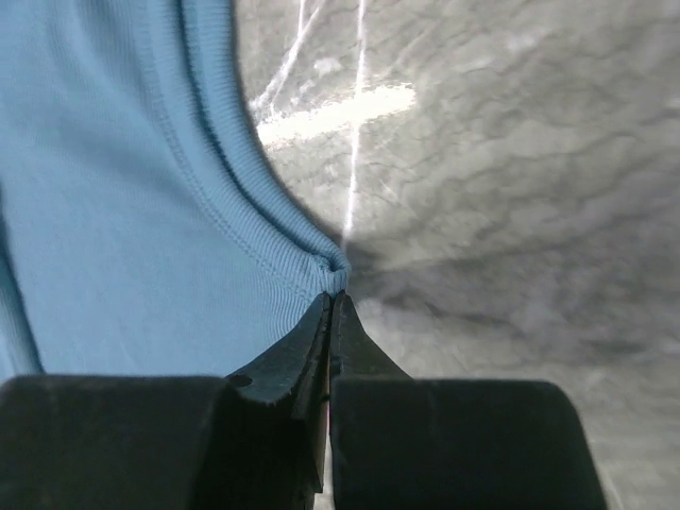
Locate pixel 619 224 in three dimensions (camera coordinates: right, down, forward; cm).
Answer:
(7.9, -0.8, 12.0)

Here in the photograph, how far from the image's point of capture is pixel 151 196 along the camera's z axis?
0.174 meters

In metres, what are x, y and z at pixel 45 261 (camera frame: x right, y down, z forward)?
(-0.155, 0.005, 0.212)

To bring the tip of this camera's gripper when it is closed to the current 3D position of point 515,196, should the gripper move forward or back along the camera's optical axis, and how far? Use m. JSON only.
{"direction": "back", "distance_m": 0.021}

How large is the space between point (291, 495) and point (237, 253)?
0.114 metres

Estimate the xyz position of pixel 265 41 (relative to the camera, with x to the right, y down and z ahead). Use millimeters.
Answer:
(-28, -71, 140)

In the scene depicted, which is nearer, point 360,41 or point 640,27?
point 640,27

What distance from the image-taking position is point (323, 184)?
14.9cm

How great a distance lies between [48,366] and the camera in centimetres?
23.6

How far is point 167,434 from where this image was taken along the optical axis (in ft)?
0.102

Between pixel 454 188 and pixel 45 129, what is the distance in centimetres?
17.7

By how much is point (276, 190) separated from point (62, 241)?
0.410 ft

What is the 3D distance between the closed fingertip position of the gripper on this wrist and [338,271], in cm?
1.2

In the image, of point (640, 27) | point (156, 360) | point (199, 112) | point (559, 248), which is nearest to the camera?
point (640, 27)

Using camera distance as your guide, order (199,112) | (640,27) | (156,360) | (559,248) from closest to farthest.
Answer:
(640,27) < (559,248) < (199,112) < (156,360)

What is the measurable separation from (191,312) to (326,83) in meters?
0.117

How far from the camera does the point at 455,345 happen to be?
15.1 cm

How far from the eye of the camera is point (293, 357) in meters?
0.089

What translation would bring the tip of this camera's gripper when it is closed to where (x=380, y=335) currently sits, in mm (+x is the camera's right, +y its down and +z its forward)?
(18, 13, 12)

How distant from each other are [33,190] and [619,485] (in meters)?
0.277

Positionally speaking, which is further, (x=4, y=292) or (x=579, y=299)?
(x=4, y=292)

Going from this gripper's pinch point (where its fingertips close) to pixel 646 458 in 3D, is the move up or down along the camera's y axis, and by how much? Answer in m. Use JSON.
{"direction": "down", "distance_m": 0.051}

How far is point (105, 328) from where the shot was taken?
0.696 feet

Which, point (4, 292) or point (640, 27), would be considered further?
point (4, 292)

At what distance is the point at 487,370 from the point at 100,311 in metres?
0.186

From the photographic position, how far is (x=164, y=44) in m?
0.148

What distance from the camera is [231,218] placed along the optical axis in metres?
0.162
